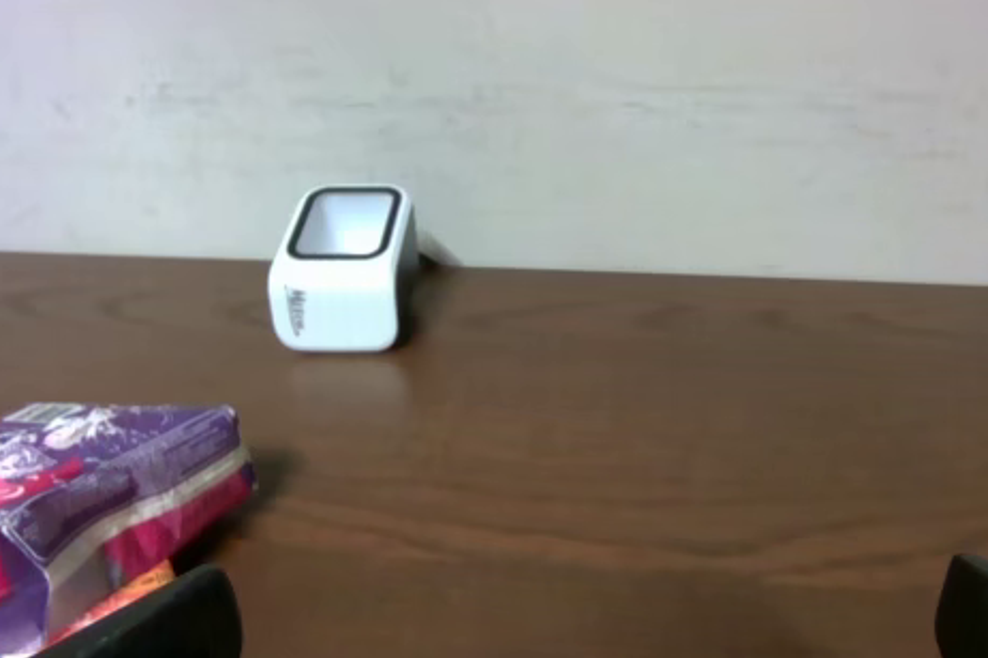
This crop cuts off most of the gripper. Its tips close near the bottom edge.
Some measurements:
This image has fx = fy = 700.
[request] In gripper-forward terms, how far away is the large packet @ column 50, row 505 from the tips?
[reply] roughly 13.3 centimetres
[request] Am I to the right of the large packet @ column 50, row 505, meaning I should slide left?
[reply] yes
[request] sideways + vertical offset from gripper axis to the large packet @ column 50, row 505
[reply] 19.2 centimetres to the left, then 7.6 centimetres down
